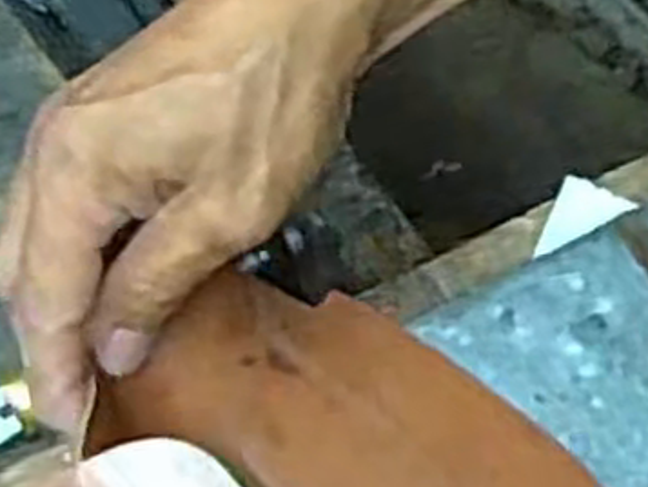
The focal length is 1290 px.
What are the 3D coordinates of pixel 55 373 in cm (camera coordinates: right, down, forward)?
(-7.0, 3.4, 34.2)

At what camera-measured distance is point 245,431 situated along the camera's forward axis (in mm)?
376

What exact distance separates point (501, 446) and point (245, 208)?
0.112 metres

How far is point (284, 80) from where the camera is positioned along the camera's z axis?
0.329 m

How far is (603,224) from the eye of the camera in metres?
0.414

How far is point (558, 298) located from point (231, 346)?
103mm

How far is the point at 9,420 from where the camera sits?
40.3 centimetres

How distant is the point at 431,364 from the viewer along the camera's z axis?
0.392 metres

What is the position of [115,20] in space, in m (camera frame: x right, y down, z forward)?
(-0.081, -0.086, 0.502)

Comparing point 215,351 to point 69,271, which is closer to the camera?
point 69,271

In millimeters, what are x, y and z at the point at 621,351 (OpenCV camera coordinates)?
(92, 33, 393)

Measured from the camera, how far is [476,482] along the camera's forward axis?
375 mm

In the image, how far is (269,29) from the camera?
32.7cm

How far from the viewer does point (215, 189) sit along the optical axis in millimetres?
329

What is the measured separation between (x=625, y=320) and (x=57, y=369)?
0.566 feet

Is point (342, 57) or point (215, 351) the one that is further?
point (215, 351)

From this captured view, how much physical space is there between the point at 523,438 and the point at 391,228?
0.107 metres

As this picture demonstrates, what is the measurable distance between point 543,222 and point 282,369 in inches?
3.94

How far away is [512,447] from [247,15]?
150 millimetres

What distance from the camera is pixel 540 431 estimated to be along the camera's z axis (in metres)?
0.382
